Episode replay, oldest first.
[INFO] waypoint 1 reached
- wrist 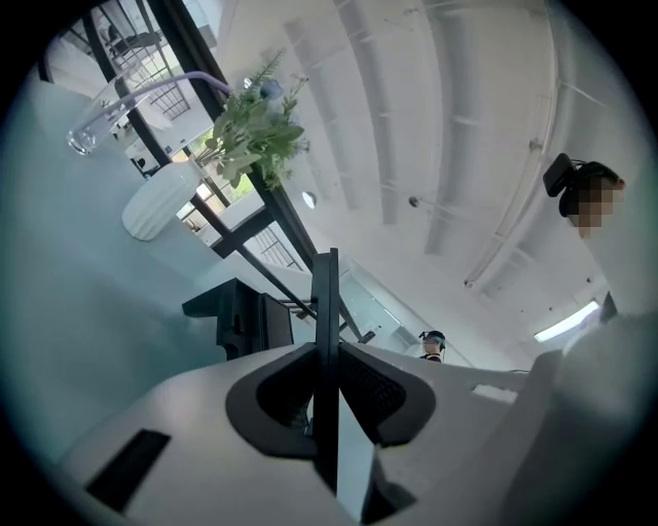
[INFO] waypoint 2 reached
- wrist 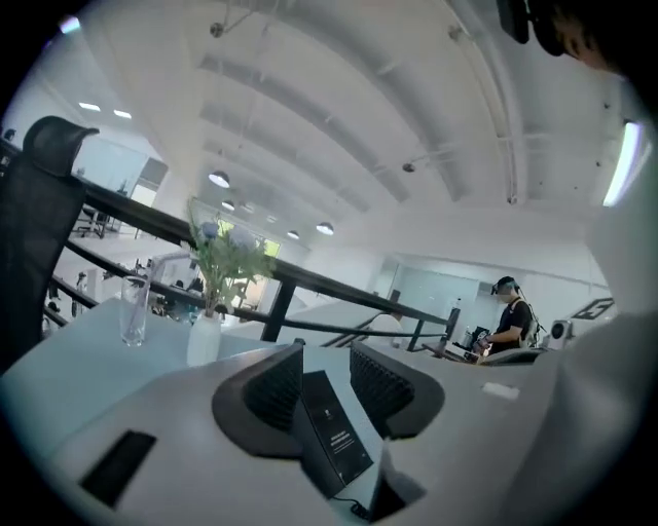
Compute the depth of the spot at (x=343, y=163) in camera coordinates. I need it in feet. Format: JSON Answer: {"estimate_ft": 10.6}
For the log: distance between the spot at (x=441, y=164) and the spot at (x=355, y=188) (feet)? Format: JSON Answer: {"estimate_ft": 7.4}
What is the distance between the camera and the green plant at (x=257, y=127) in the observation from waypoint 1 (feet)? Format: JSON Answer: {"estimate_ft": 0.6}
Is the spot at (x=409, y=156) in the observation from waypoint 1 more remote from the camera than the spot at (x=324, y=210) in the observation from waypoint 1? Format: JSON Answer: {"estimate": false}
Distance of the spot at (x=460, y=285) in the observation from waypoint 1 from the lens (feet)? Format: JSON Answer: {"estimate_ft": 9.1}
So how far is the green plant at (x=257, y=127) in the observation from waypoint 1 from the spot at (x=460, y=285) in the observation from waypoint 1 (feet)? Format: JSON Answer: {"estimate_ft": 13.2}
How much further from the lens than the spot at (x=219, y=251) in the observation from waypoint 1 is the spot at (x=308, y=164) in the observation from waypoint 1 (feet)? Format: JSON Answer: {"estimate_ft": 13.2}
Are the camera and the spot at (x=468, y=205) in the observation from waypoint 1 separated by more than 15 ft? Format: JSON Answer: {"estimate": false}
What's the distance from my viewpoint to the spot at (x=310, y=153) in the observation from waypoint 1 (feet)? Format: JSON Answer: {"estimate_ft": 13.4}
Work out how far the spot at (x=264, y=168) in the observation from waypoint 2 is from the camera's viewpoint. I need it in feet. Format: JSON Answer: {"estimate_ft": 12.7}
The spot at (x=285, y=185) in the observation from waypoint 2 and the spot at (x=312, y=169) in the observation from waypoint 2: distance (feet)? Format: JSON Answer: {"estimate_ft": 3.9}
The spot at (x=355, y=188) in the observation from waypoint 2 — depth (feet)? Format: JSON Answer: {"estimate_ft": 12.9}
